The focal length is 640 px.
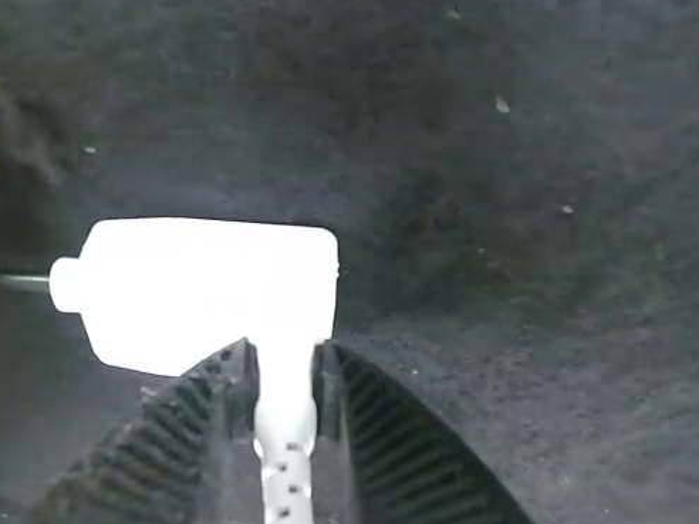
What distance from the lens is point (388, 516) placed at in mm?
87

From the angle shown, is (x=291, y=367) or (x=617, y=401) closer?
(x=291, y=367)

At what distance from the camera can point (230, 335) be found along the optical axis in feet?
0.433

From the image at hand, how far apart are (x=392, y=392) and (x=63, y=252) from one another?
0.253 feet

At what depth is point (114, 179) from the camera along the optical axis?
122 millimetres

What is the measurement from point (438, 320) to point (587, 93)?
0.058 meters

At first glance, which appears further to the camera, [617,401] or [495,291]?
[617,401]

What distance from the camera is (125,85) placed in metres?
0.108

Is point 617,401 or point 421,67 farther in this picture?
point 617,401

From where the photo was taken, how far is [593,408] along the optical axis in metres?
0.160

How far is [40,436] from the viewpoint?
193 millimetres

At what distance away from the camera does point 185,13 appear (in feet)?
0.322

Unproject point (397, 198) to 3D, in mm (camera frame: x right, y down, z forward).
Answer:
(9, -12, 120)

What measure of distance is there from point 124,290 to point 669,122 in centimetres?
10.2

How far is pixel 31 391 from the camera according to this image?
6.91 inches

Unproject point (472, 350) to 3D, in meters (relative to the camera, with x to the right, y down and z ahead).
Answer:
(0.028, 0.020, 0.149)

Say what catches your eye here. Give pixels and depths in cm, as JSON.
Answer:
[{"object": "outlet socket", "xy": [210, 293], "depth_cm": 12.7}]

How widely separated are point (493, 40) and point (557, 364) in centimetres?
8.1
